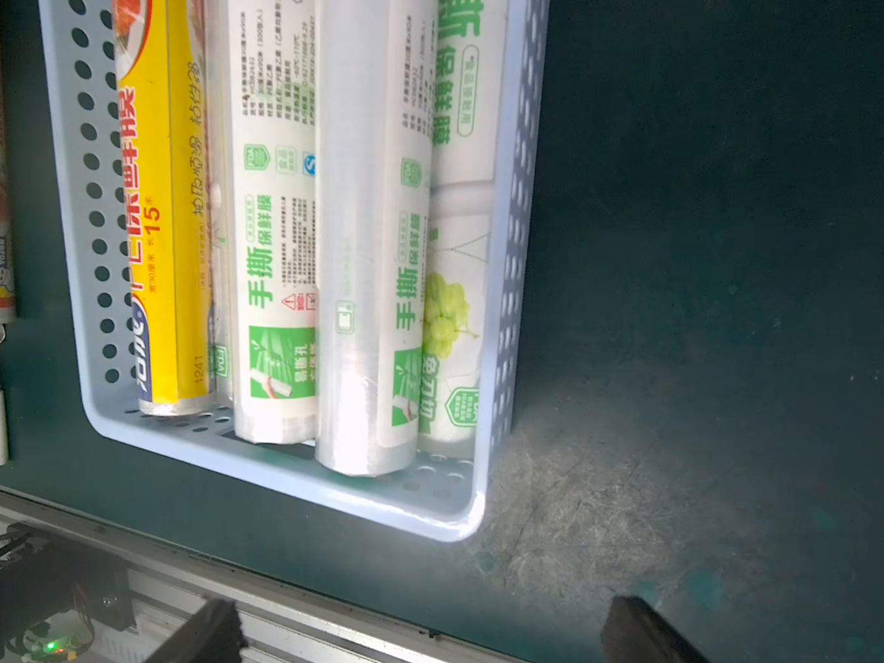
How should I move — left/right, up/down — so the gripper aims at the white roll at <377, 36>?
0.017 meters left, 0.122 meters up
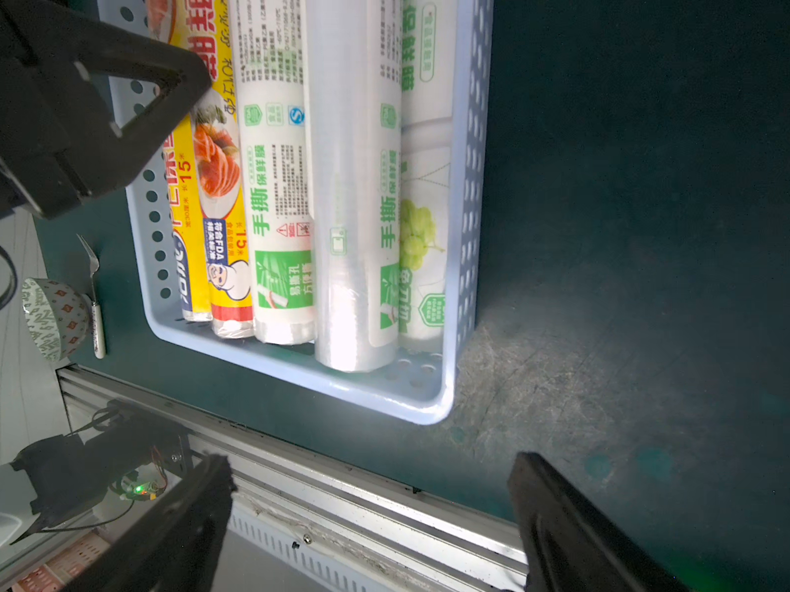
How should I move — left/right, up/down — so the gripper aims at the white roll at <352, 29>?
0.009 meters left, 0.117 meters up
